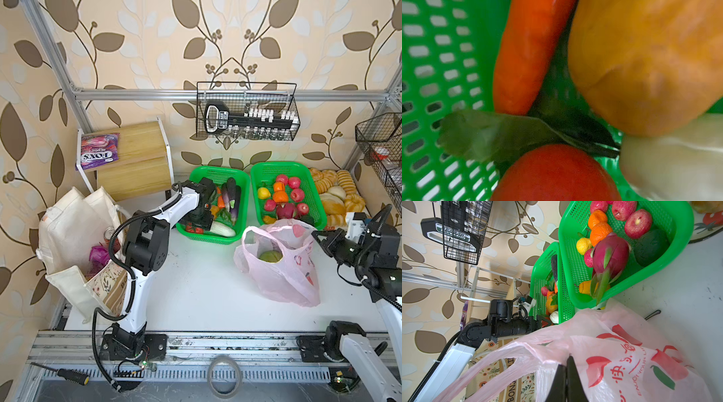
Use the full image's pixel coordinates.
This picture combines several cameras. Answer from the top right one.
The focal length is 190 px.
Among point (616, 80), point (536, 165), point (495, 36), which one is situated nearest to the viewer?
point (616, 80)

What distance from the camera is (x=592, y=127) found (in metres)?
0.106

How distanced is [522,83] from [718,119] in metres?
0.088

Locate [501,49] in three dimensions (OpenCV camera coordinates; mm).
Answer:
(-29, -22, 91)

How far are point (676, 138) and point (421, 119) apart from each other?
0.106 meters

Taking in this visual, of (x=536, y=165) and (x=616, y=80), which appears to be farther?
(x=536, y=165)

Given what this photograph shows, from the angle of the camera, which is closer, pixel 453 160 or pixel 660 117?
pixel 660 117

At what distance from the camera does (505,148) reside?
101mm

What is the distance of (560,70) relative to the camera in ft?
0.357

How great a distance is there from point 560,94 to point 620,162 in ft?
0.156

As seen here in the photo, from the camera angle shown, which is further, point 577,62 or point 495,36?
point 495,36

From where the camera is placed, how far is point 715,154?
7.4cm

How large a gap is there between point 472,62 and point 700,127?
4.37 inches

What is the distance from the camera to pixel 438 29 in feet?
0.280

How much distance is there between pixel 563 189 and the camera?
78mm

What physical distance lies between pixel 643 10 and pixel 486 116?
8.0cm

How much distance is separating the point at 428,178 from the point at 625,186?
0.381 ft

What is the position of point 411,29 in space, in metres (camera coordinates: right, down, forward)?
(-0.059, -0.026, 0.074)

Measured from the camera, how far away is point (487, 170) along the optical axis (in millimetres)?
117

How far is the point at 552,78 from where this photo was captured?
0.364 ft

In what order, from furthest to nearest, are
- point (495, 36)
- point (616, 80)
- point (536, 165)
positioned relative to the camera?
point (495, 36), point (536, 165), point (616, 80)

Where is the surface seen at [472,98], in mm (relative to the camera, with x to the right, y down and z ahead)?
(-49, -1, 102)

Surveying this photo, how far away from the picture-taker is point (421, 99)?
0.259 feet
